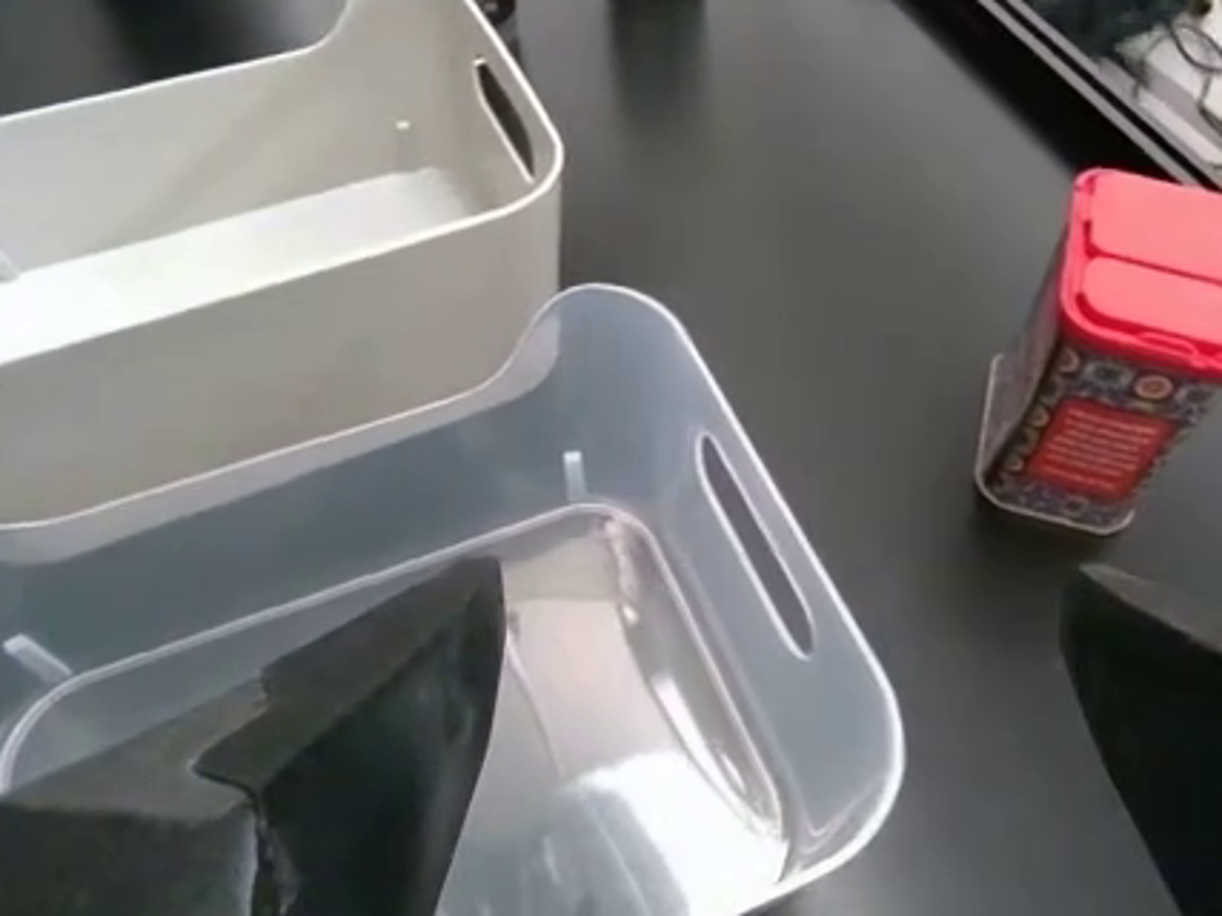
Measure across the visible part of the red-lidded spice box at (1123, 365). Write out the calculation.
Physical span ≈ 9.9 cm
Endpoints: (1052, 522), (1202, 191)
Span in pixels = √((1202 - 1052)² + (522 - 191)²) = 363 px
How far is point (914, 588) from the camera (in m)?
0.267
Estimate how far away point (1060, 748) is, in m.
0.239
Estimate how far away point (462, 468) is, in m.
0.248
